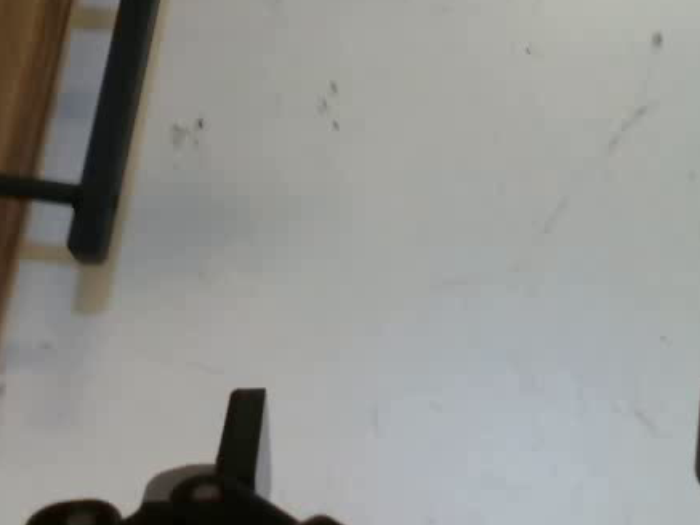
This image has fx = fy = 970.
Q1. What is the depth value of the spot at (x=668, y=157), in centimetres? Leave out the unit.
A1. 48

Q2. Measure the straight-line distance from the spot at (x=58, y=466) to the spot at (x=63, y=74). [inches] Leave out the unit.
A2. 8

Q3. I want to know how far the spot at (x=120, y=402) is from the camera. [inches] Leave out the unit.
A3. 17

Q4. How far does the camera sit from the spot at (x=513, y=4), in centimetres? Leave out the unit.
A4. 50

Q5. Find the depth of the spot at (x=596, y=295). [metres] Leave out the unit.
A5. 0.45

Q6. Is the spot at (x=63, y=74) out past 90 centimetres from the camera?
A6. No.

